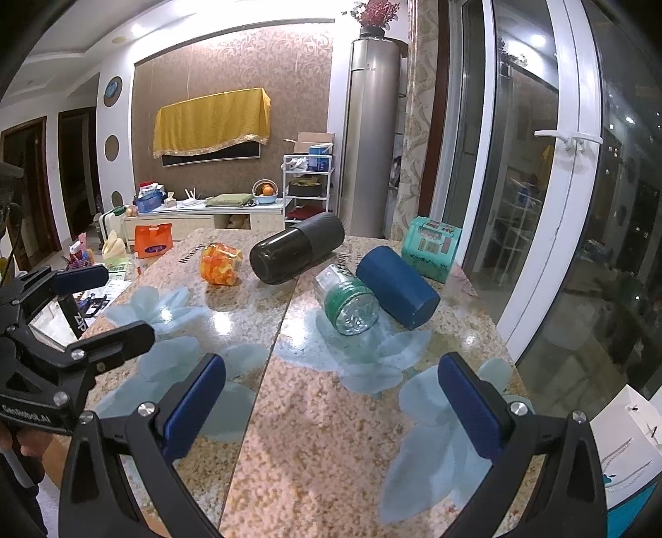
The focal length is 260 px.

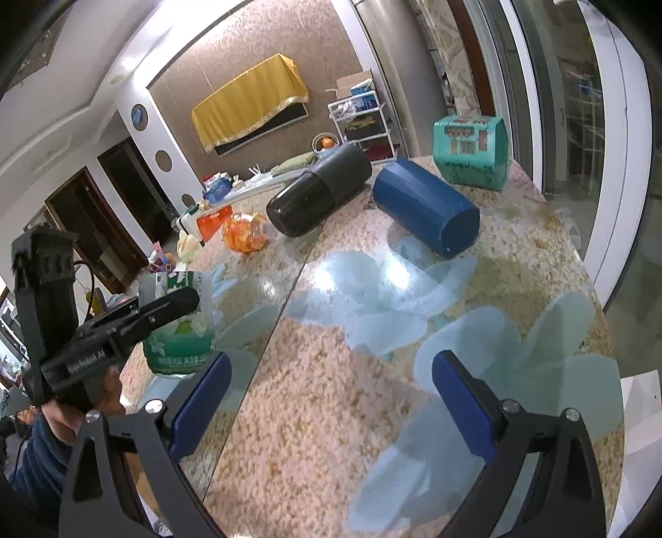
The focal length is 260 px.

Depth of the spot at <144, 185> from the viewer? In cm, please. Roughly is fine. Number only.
310
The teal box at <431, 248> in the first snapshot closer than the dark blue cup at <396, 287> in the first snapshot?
No
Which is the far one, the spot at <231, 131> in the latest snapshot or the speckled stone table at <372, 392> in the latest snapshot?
spot at <231, 131> in the latest snapshot
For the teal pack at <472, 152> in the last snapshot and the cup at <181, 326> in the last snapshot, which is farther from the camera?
teal pack
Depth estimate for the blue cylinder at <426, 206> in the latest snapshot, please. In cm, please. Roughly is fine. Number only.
22
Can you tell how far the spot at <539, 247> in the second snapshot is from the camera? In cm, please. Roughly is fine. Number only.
20
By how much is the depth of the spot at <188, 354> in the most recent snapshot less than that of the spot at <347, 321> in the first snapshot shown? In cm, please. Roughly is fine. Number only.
14
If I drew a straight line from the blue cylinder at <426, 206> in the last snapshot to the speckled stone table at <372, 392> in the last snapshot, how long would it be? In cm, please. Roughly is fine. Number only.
17
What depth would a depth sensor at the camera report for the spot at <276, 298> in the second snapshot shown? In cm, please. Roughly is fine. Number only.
29
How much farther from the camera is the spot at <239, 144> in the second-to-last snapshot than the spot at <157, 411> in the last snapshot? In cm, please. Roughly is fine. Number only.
172
